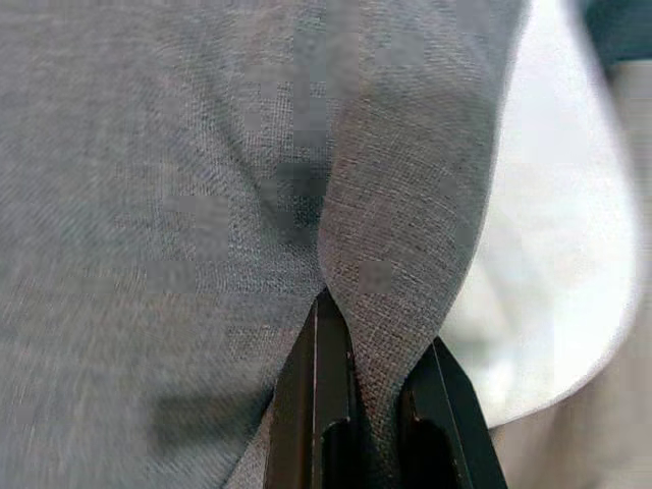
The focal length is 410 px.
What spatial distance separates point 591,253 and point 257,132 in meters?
0.17

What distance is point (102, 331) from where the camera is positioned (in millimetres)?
102

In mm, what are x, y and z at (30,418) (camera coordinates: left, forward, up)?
(71, 101, -44)

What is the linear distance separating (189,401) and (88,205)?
0.184 ft

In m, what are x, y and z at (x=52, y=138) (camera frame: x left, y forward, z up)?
(0.072, 0.110, 0.026)

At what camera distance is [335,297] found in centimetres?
8.3

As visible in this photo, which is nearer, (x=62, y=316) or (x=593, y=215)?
(x=62, y=316)

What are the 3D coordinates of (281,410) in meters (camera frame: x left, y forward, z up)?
(0.007, 0.067, -0.028)

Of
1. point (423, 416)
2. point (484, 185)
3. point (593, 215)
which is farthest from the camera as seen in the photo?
point (593, 215)

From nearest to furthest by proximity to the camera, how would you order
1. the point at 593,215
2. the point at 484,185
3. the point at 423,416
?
the point at 423,416 < the point at 484,185 < the point at 593,215

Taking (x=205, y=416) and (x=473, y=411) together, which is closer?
(x=473, y=411)

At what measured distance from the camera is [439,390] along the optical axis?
69 mm

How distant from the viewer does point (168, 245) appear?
10.6cm

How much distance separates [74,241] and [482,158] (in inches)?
4.00

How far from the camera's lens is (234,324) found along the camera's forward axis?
103 mm

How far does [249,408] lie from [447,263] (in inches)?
2.29

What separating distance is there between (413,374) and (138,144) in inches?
3.50

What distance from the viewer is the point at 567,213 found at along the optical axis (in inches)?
8.08

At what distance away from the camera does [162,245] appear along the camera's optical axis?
10.5 centimetres

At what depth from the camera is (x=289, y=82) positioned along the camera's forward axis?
111 mm

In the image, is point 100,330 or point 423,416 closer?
point 423,416

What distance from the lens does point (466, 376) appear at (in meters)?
0.07
